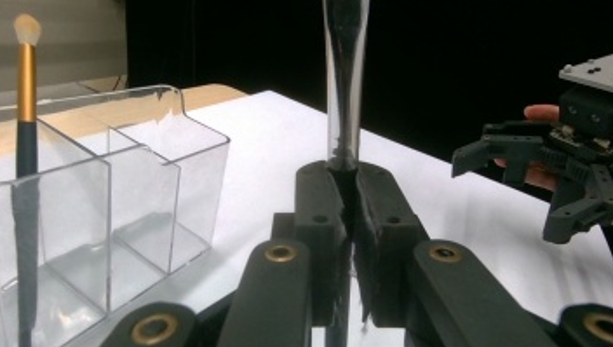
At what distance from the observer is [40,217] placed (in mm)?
139

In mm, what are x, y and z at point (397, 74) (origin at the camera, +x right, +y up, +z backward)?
(270, 294, -1110)

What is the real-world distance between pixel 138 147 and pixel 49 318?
8.4 cm

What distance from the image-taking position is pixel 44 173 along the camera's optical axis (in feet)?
0.438

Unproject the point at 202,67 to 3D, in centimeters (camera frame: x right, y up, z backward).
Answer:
(-40.2, 41.4, -145.5)

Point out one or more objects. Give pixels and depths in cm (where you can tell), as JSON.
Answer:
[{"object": "brush", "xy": [21, 163], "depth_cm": 16.5}, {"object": "clear organiser", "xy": [93, 224]}]

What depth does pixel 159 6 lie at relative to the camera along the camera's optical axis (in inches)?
49.03

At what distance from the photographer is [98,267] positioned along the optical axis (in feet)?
0.578

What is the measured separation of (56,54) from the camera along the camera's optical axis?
56.64 inches

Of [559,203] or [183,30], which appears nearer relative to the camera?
[559,203]

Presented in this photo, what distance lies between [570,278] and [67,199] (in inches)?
16.20

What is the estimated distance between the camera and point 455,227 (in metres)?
0.386

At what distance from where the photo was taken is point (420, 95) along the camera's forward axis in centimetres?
109.6

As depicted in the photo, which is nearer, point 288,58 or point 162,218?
point 162,218

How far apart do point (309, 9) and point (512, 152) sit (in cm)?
99.3

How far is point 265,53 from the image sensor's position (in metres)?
1.296

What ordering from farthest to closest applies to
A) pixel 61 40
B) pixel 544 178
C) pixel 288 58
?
pixel 61 40, pixel 288 58, pixel 544 178

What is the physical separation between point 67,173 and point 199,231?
0.365 feet
